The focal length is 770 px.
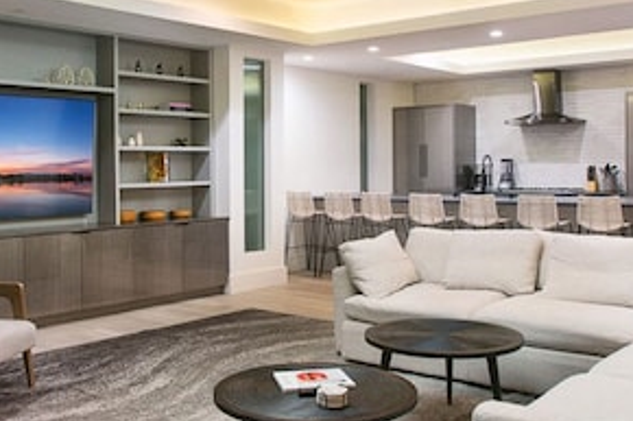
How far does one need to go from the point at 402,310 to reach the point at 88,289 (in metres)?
2.99

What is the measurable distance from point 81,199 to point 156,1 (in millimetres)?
1840

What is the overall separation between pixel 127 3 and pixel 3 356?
310 centimetres

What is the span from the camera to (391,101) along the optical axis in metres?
10.9

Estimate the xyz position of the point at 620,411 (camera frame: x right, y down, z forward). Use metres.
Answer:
(1.02, 0.67, 2.58)

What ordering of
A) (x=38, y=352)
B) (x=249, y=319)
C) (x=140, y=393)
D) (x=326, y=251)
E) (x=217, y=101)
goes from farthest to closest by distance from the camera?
(x=326, y=251), (x=217, y=101), (x=249, y=319), (x=38, y=352), (x=140, y=393)

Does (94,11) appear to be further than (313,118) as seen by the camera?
No

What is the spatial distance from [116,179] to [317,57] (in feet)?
9.34

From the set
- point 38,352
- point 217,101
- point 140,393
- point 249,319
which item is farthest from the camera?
point 217,101

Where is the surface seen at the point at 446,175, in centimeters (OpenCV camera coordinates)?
(172, -46, 1021)

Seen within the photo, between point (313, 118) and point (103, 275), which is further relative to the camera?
point (313, 118)

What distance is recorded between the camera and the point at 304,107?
9.35 metres

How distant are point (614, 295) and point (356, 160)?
617 centimetres

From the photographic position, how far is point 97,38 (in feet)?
22.6

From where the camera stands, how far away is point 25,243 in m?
5.84

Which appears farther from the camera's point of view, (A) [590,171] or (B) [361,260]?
(A) [590,171]

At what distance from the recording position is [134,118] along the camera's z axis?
7265 millimetres

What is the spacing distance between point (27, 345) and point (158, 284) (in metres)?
2.75

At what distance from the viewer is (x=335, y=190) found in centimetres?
991

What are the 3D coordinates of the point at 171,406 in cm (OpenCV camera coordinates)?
(-76, 102, 401)

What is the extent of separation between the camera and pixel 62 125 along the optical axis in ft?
21.4

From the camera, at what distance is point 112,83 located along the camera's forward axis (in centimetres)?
680

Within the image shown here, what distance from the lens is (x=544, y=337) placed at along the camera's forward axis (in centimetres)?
402
